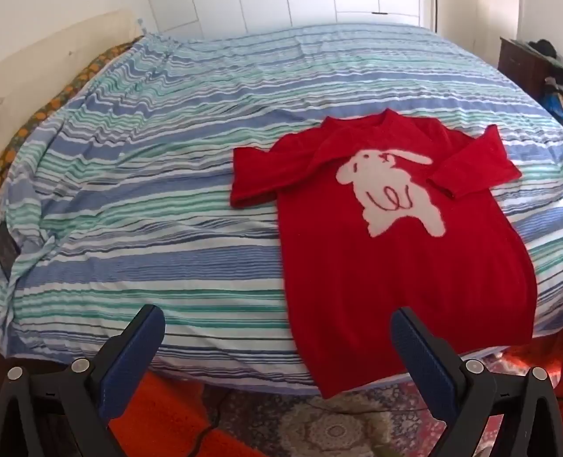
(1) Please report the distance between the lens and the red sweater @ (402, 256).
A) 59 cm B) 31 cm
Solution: B)
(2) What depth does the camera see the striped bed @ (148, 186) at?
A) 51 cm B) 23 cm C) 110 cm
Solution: A)
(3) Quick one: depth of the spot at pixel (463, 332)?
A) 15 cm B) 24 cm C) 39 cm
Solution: B)
